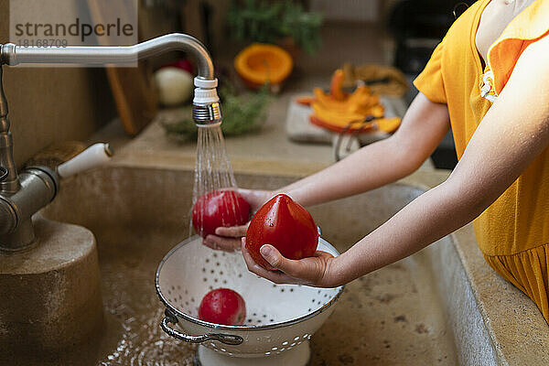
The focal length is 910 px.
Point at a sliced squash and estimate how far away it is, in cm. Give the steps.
Location: (263, 64)
Edge pixels: (234, 64), (293, 65)
Size in the image = √((293 - 234)² + (65 - 64)²) = 59 px
True size ≈ 14.0 cm
Depth = focal length · true size / size in the image = 910 · 14.0 / 59 = 215.9 cm
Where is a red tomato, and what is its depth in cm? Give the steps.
Location: (282, 230)
Edge pixels: (246, 232), (316, 228)
Size in the image = √((316 - 246)² + (232 - 228)²) = 70 px
True size ≈ 8.0 cm
Depth = focal length · true size / size in the image = 910 · 8.0 / 70 = 104.0 cm
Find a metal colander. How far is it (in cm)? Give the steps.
Location: (260, 295)
Edge pixels: (156, 282), (322, 322)
Size in the image = √((322 - 156)² + (322 - 282)²) = 171 px
True size ≈ 22.9 cm
Depth = focal length · true size / size in the image = 910 · 22.9 / 171 = 121.9 cm
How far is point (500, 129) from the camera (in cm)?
92.6
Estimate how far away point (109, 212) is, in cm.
149.8
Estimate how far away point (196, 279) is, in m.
1.26
